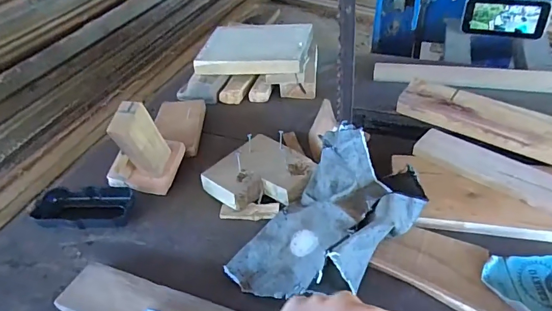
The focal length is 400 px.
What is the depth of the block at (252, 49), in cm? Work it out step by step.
Edges: (200, 50), (309, 48)
Actual size ≈ 18.2 cm
Size in pixels = √((309 − 200)² + (50 − 48)²) = 109 px
Distance = focal length × actual size / size in pixels = 400 × 18.2 / 109 = 66.8 cm
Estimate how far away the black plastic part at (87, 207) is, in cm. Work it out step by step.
Edges: (34, 207), (131, 207)
Actual size ≈ 11.3 cm
Size in pixels = 131 − 34 = 97 px
Distance = focal length × actual size / size in pixels = 400 × 11.3 / 97 = 46.6 cm
